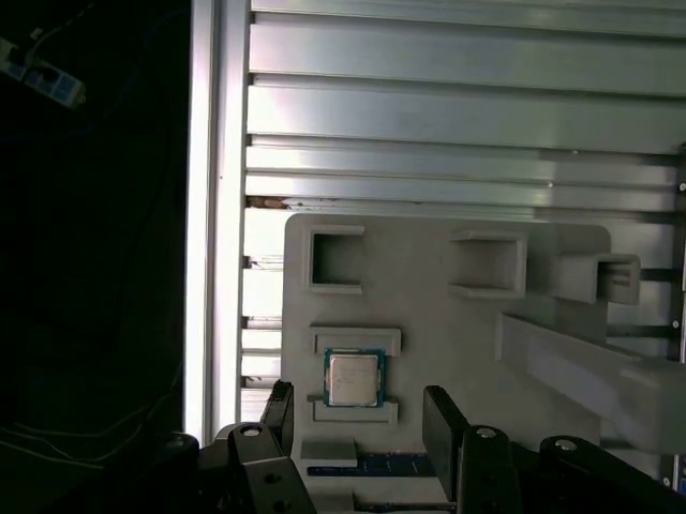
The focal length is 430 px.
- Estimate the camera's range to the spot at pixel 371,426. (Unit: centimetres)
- around 27.9 centimetres
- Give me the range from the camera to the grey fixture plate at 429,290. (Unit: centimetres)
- around 27.8 centimetres
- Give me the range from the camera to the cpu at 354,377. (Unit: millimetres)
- around 264 millimetres
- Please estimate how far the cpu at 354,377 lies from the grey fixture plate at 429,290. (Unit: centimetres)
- around 7.4 centimetres
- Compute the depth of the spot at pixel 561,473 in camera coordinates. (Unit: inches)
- around 3.9 inches
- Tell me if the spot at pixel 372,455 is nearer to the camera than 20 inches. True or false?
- true
